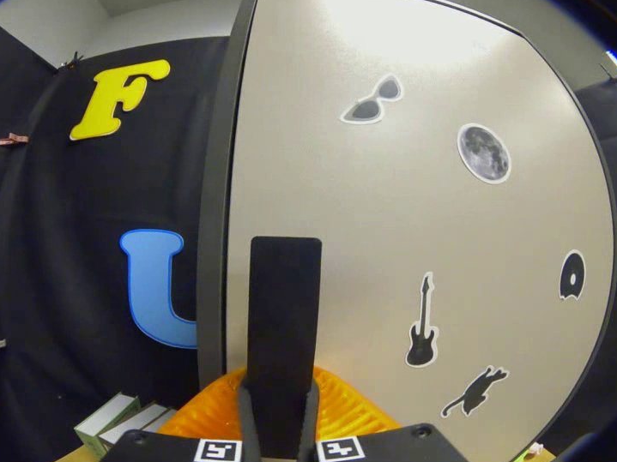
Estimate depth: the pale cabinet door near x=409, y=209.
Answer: Approximately 143 millimetres.
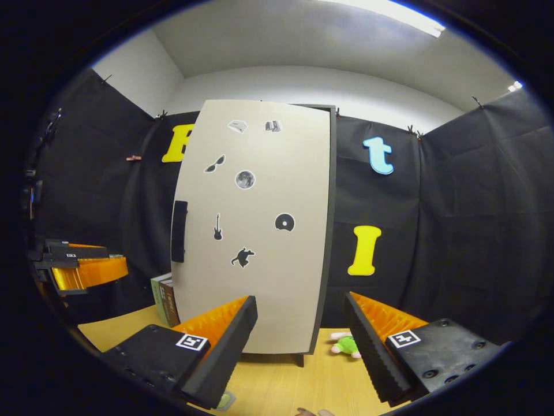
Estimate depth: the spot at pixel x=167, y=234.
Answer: Approximately 885 millimetres.
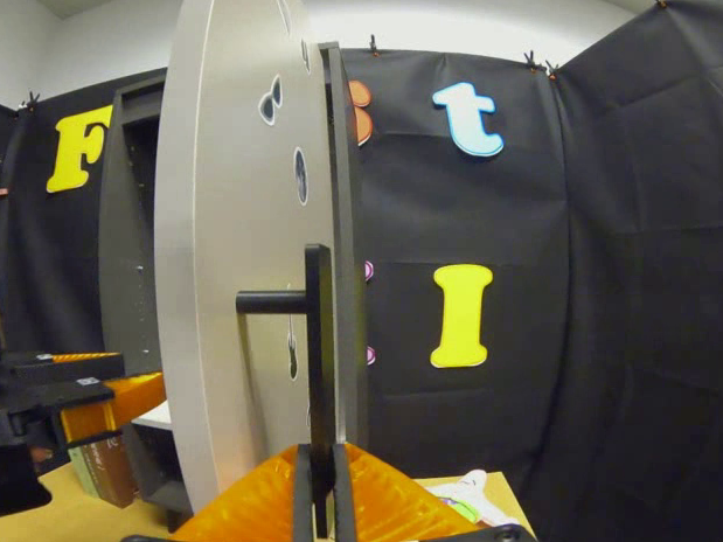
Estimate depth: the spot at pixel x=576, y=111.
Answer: Approximately 871 millimetres.
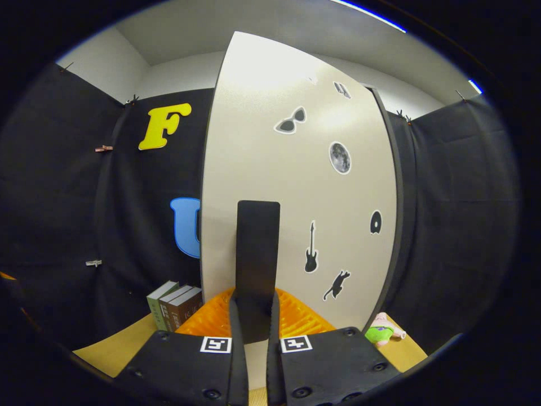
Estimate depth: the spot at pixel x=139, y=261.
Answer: Approximately 683 millimetres.
